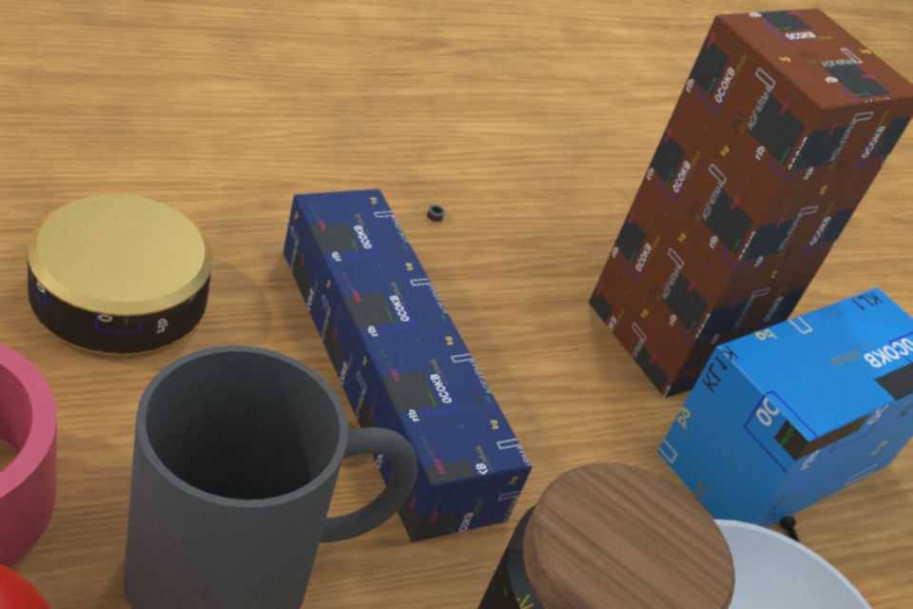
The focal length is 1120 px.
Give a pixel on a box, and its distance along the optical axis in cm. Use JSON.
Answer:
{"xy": [747, 187], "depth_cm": 52.0}

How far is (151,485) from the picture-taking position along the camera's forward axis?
37.9 centimetres

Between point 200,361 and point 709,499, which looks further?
point 709,499

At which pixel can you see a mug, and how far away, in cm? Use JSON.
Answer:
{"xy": [243, 452], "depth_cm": 45.9}

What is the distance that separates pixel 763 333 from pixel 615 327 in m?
0.108

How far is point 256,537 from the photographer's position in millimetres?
382

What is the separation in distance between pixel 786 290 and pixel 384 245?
21.0cm

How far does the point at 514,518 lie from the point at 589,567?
186mm

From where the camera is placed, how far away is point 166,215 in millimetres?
556

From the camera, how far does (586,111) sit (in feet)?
2.613

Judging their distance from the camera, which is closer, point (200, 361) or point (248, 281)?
point (200, 361)

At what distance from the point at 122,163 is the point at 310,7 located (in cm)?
23.8

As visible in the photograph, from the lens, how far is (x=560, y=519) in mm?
343

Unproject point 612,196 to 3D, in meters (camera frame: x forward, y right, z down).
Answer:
(0.727, 0.102, -0.070)

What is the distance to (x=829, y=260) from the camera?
735mm

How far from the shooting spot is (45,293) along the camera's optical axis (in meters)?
0.510

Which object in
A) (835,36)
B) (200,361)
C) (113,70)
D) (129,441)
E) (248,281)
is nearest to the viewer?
(200,361)

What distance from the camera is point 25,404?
0.449m

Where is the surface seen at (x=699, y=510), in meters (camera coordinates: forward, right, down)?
(0.359, 0.078, 0.066)
